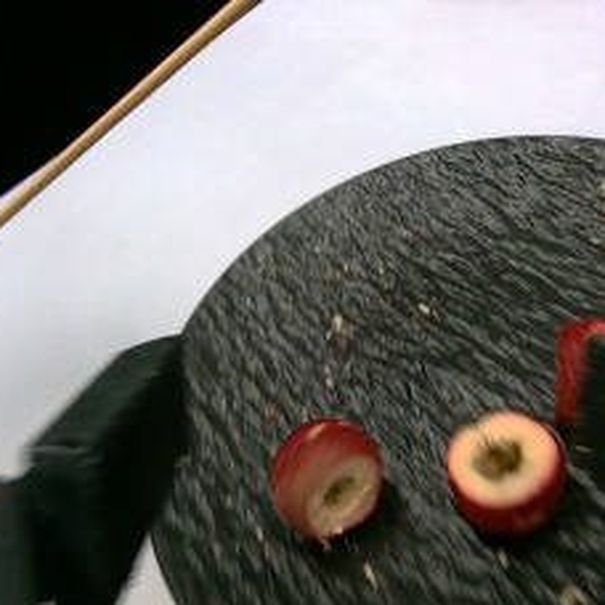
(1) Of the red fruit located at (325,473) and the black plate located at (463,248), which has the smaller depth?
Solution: red fruit
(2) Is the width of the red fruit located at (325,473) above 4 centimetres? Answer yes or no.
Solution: no
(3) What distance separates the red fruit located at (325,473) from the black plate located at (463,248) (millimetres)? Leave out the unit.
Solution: 107
